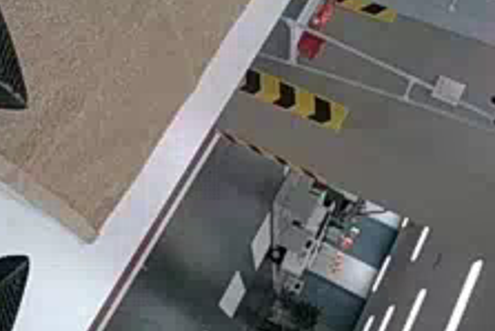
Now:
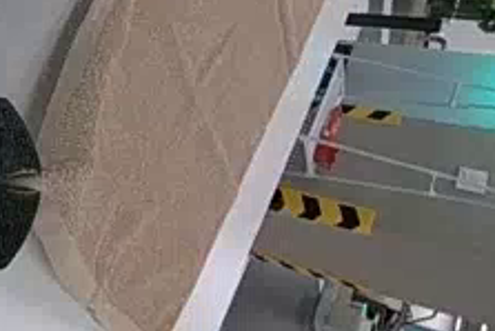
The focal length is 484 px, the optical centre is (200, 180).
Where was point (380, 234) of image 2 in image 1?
[348, 132]
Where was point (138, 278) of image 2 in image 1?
[77, 165]
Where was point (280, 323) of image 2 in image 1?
[241, 200]
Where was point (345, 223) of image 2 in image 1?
[316, 116]
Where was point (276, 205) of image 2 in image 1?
[252, 88]
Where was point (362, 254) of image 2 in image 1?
[328, 148]
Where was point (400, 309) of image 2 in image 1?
[356, 201]
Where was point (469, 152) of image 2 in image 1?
[453, 62]
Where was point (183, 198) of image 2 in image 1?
[132, 89]
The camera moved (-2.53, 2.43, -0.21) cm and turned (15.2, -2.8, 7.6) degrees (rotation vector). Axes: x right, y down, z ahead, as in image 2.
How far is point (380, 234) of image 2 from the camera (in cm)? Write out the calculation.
Same point in image 1: (348, 132)
Lens distortion: small
Corrected for the turn = (348, 132) rotated by (-15.2, 2.8, -7.6) degrees = (376, 240)
Shift in y = 240 − 234 = 6 px, too small to triangulate
Depth ≈ 223.9 cm
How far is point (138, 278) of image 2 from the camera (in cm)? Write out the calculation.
Same point in image 1: (77, 165)
Lens distortion: small
Corrected for the turn = (77, 165) rotated by (-15.2, 2.8, -7.6) degrees = (106, 310)
Shift in x = 106 − 138 = -32 px
Pixels from centre = 106 − 200 = -94 px
Depth = (focal length × move right − pixels from centre × move ahead) / shift = (484 × (-2.53) − (-94) × (-0.21)) / (-32) = (-1224.52 − 19.74) / (-32) = -1244.26 / (-32) = 38.9 cm
